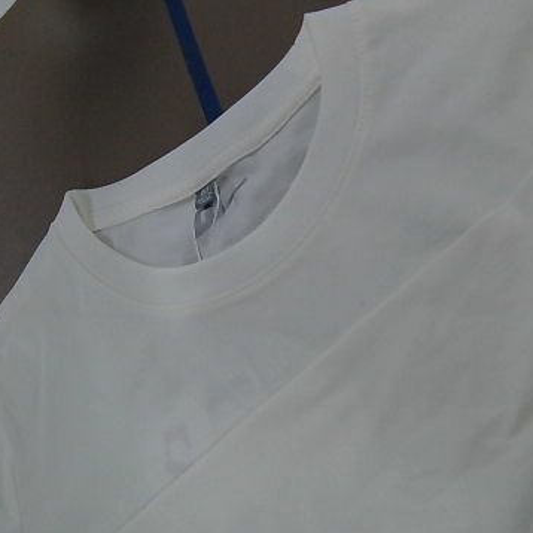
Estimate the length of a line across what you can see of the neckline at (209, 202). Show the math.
Actual size ≈ 17.5 cm
Edges: (102, 282), (363, 88)
Apparent size = sqrt((363 - 102)^2 + (282 - 88)^2) = 325 px
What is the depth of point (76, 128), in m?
0.413
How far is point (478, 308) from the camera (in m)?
0.280
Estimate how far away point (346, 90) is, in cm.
32.1
